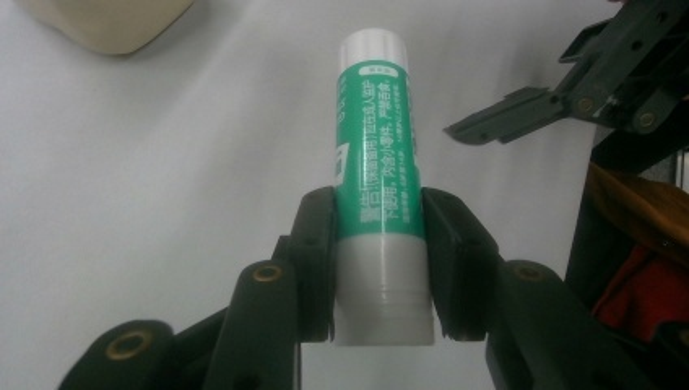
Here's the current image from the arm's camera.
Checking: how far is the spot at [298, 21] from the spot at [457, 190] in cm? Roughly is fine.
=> 14 cm
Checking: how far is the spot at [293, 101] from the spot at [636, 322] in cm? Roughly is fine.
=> 29 cm
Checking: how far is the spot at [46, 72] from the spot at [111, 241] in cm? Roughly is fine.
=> 10 cm
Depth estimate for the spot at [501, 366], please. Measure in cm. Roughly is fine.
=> 6 cm
